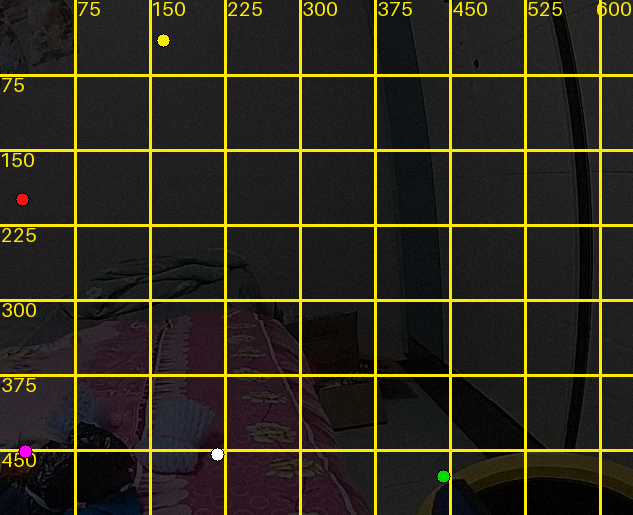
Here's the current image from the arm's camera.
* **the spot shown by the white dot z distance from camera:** 0.4 metres.
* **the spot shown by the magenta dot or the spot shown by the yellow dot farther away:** The spot shown by the yellow dot.
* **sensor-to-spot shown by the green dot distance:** 1.3 metres.
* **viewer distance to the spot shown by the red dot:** 1.8 metres.
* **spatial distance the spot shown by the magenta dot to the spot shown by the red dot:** 1.7 metres.
